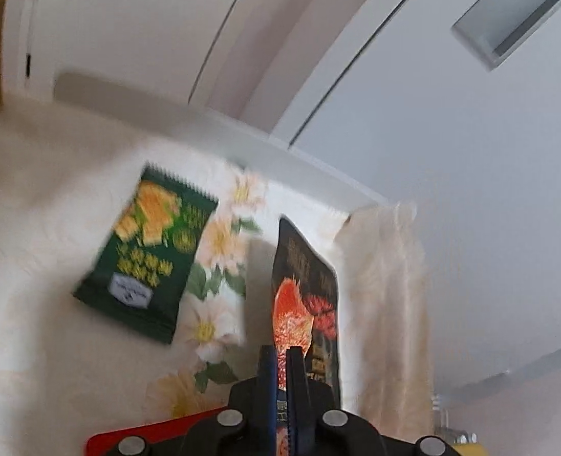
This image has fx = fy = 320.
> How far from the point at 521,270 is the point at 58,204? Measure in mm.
Approximately 598 millimetres
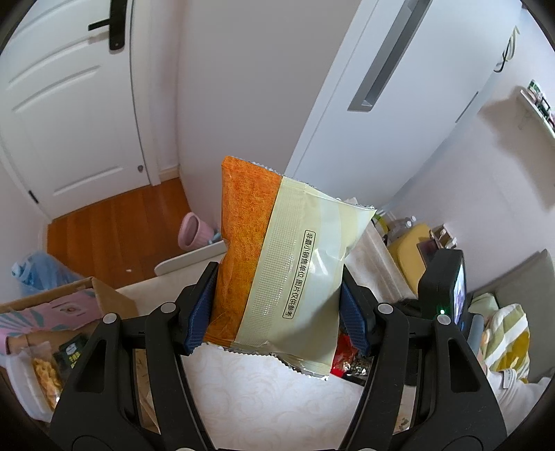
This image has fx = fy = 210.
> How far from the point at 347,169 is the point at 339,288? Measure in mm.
Approximately 289 millimetres
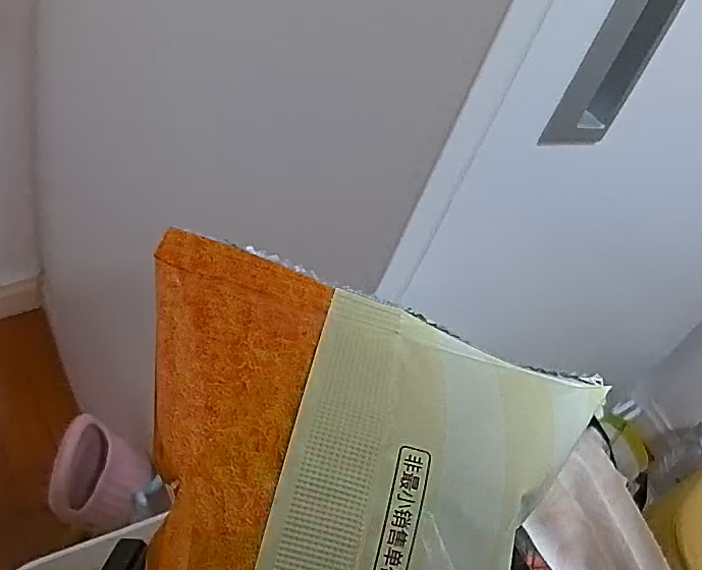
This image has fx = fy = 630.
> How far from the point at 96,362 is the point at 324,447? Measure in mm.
Approximately 818 millimetres
